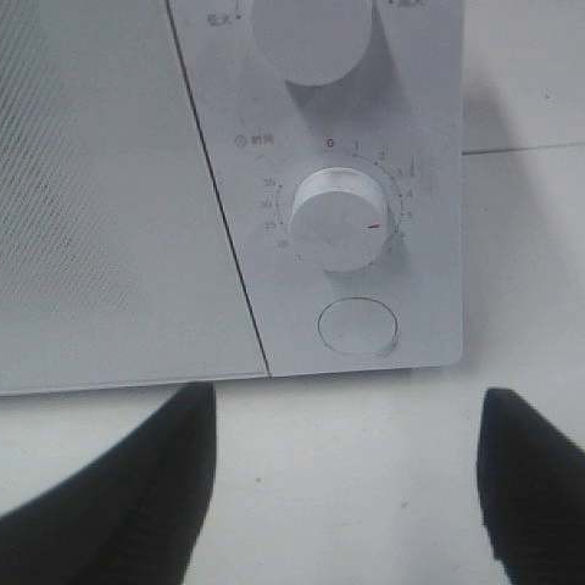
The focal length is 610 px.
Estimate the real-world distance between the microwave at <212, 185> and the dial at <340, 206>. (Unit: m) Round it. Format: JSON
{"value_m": 0.05}
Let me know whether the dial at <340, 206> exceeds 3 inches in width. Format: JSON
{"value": false}
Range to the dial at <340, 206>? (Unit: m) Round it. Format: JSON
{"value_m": 0.22}
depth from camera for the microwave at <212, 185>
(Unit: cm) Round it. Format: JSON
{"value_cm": 23}
